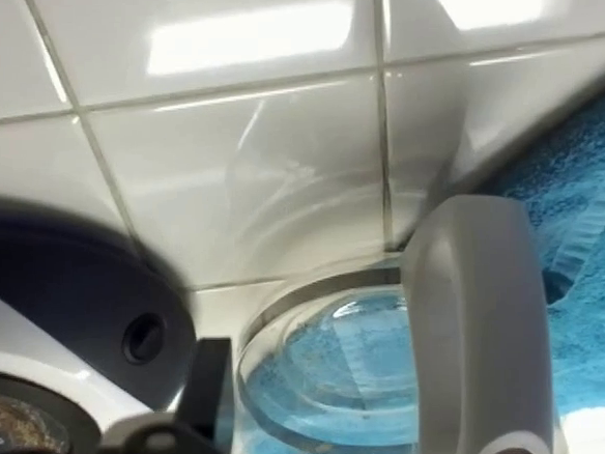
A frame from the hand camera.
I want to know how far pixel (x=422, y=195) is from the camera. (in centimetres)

Approximately 32.6 cm

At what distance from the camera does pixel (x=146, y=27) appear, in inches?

Approximately 10.2 in

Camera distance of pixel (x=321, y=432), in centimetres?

Approximately 43.1 cm

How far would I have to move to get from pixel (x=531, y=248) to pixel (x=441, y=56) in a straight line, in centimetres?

Approximately 7.6 cm

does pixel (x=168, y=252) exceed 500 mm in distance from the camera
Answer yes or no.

No

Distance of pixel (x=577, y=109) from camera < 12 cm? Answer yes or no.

No

